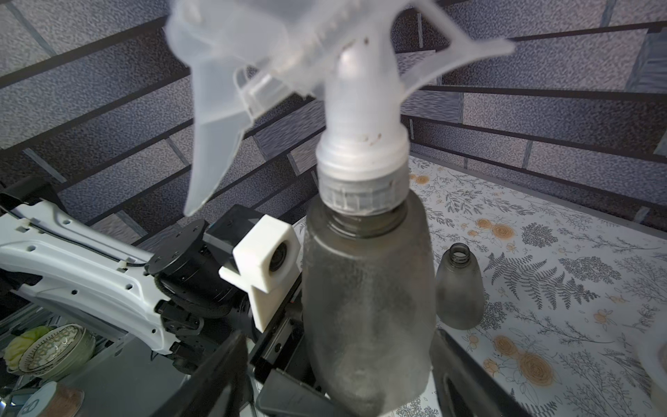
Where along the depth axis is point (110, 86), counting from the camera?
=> 45.7 centimetres
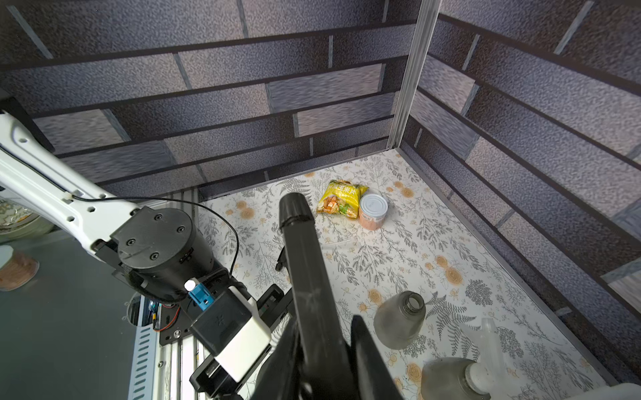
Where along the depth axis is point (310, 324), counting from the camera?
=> 7.2 centimetres
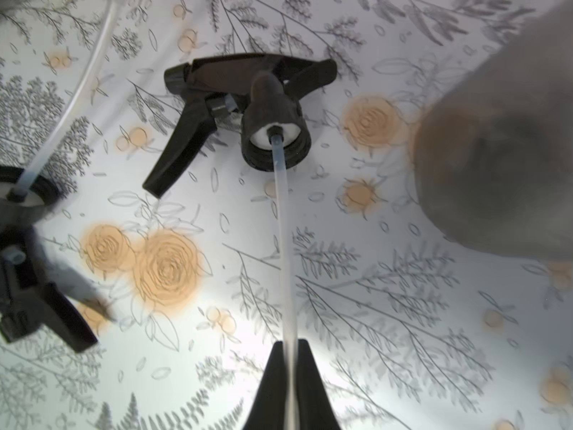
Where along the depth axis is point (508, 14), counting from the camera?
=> 12.6 centimetres
